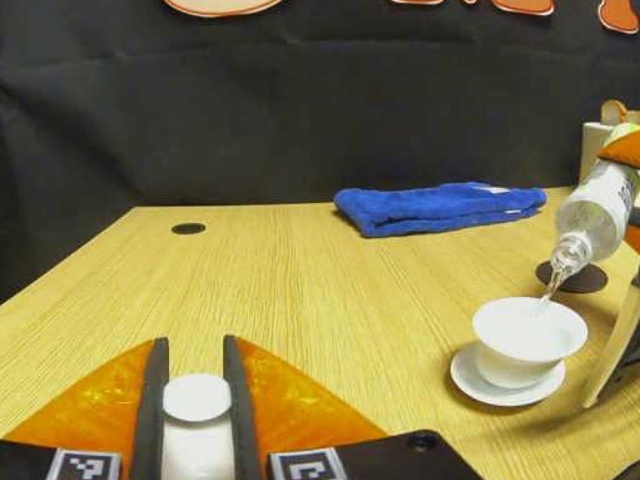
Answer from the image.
Q1. Range to the point at <109, 212>? Give it in mm.
A1. 688

Q2. Locate the light wood-grain table with one point.
A2. <302, 292>

Q3. Locate the blue towel with one point.
A3. <437, 206>

